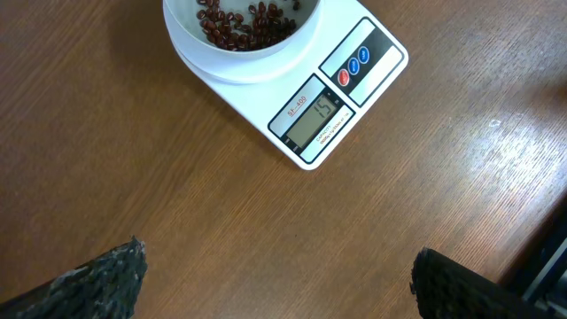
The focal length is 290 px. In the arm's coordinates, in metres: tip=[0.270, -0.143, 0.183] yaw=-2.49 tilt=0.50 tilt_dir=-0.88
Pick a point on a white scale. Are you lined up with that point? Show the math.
White scale: at (304, 91)
Spot straight below the gripper: (287, 202)
Gap right in the image ~ 0.015 m
Gap up in the image ~ 0.105 m
Image right, in the arm's axes = (cos(yaw), sin(yaw)) = (cos(-2.49), sin(-2.49)) = (-0.795, -0.606)
Image up, in the arm's axes = (-sin(yaw), cos(yaw)) = (0.606, -0.795)
Move = gap right * image right + gap up * image up = 0.015 * (-0.795, -0.606) + 0.105 * (0.606, -0.795) = (0.052, -0.093) m
Target = tip + move = (0.270, -0.143) + (0.052, -0.093) = (0.322, -0.236) m
Length of the move = sqrt(0.052**2 + (-0.093)**2) = 0.107 m
Lined up (within 0.02 m)? 0.107 >= 0.02, so no
